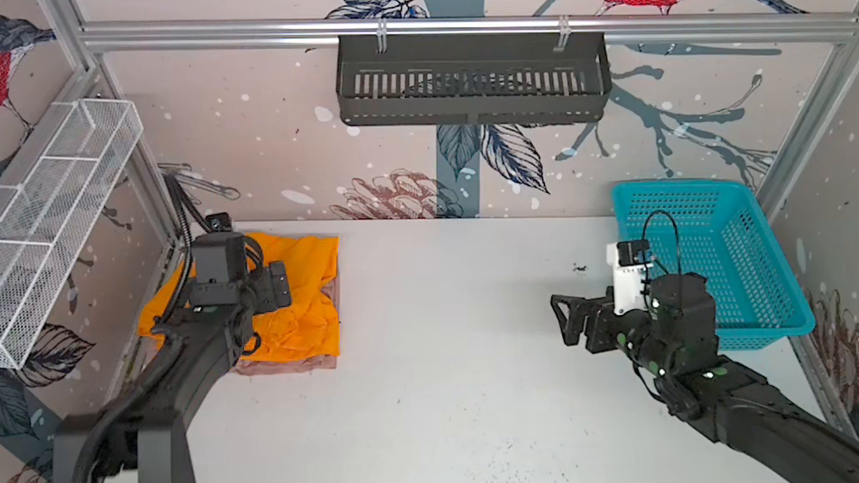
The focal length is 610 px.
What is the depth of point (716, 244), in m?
1.192
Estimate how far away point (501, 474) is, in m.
0.900
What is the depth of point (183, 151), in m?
1.153
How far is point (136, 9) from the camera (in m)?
0.926
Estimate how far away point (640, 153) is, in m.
1.161
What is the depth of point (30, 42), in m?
0.867
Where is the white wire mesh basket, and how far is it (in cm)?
(0, 308), 71.4 cm
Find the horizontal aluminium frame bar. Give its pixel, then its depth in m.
(346, 28), 0.954 m
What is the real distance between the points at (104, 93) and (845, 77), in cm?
120.2
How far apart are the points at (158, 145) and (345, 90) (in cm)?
40.4
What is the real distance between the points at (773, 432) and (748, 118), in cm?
71.7
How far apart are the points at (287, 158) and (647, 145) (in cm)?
67.1
